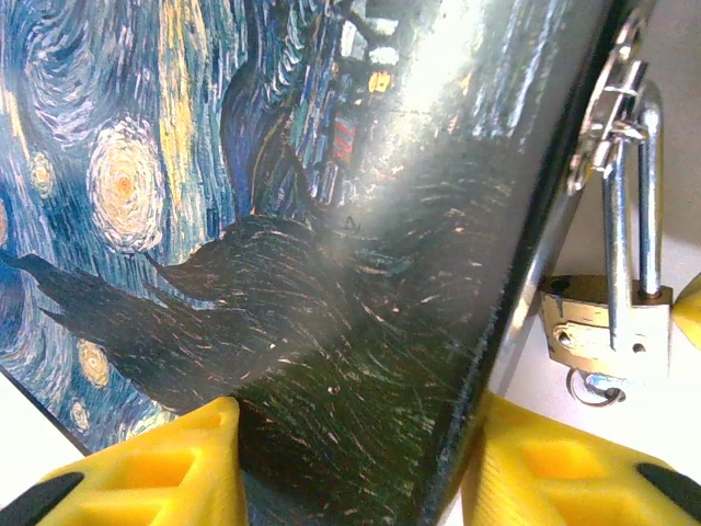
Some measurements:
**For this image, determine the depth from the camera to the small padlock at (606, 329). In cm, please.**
10.0 centimeters

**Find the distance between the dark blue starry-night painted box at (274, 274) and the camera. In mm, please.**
83 millimeters

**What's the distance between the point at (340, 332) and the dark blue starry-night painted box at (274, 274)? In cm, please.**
1.7 centimeters

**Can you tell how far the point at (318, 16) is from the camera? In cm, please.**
6.6 centimeters

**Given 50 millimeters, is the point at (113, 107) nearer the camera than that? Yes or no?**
No

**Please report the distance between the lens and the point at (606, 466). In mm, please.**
65 millimeters

